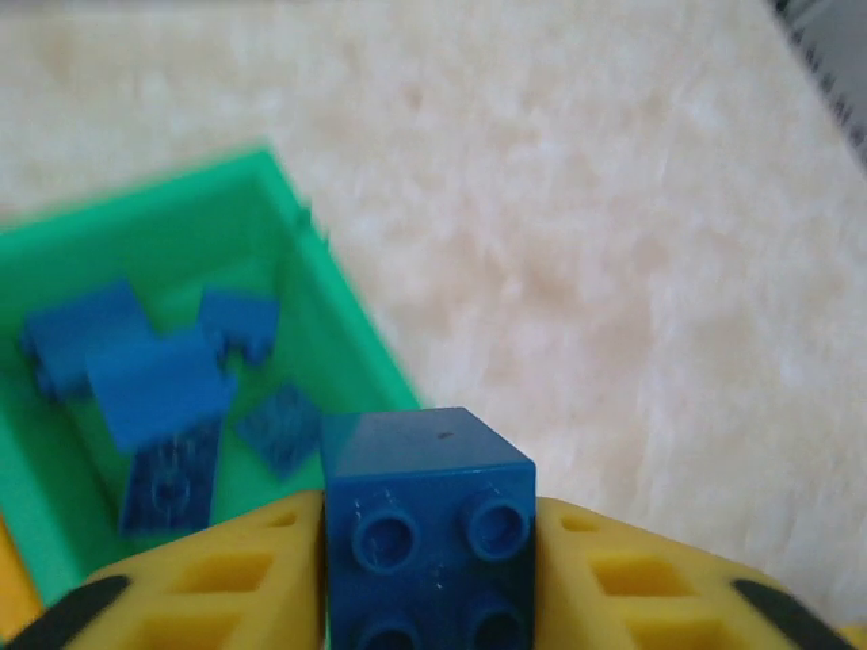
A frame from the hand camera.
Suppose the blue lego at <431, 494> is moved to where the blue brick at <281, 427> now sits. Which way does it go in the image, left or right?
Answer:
left
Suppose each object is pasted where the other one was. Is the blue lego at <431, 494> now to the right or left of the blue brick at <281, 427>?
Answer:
left
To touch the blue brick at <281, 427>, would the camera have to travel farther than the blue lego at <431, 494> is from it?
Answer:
yes
